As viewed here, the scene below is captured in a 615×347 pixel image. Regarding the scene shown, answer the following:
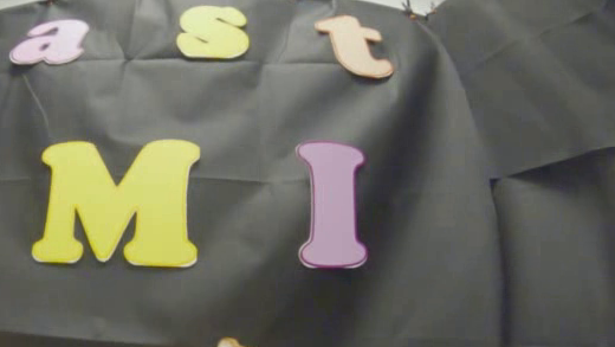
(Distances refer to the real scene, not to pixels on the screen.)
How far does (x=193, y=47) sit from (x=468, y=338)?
106.5cm

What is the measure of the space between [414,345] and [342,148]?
0.525 m

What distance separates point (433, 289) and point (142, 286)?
25.97 inches

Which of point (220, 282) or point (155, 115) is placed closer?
point (220, 282)

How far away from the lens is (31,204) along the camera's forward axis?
0.711m

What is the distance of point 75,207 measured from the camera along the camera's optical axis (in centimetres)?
73.6

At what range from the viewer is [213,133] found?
0.892 metres

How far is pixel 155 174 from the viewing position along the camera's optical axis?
0.812 meters

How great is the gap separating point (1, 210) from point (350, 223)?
2.564 ft

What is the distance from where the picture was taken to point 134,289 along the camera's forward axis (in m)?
0.702

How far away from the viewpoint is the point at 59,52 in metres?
0.915

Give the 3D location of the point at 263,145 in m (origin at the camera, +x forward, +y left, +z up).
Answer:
(0.905, 0.097, 0.073)

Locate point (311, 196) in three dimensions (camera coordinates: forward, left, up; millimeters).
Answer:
(873, -8, -55)

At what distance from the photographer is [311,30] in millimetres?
1094

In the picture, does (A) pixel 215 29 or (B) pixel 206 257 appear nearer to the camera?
(B) pixel 206 257

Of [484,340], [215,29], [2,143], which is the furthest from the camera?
[215,29]

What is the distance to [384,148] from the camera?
37.86 inches

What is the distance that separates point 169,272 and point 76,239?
0.222 meters

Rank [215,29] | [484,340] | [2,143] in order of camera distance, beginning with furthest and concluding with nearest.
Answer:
[215,29], [484,340], [2,143]

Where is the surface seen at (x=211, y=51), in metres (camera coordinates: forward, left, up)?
(1.004, 0.217, 0.382)

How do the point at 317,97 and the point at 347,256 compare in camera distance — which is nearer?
the point at 347,256

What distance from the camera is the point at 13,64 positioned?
0.856 m

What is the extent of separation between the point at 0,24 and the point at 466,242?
1516 millimetres
